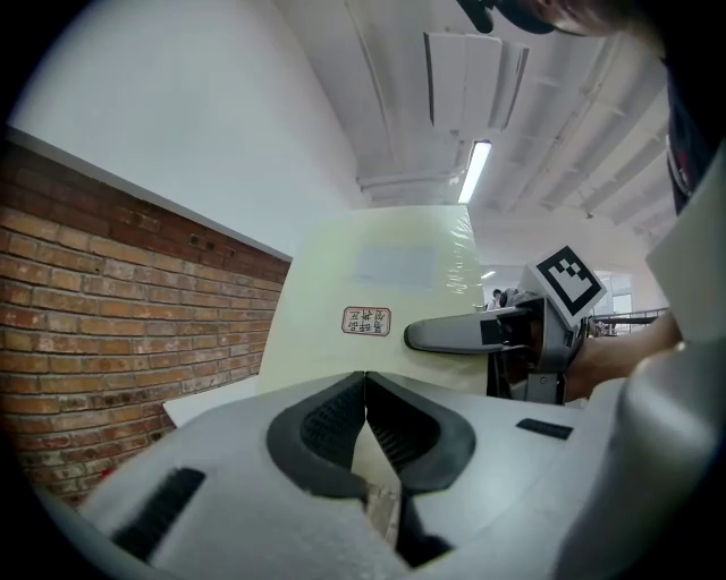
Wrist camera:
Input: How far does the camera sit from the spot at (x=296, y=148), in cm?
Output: Around 86.6 centimetres
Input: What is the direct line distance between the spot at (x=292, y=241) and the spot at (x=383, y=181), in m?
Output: Around 1.705 metres
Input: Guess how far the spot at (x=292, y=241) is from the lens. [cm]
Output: Around 92.4 centimetres
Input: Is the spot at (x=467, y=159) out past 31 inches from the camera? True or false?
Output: True
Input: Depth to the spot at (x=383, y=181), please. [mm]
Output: Around 1998 millimetres
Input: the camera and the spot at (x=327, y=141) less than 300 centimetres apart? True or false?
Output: True
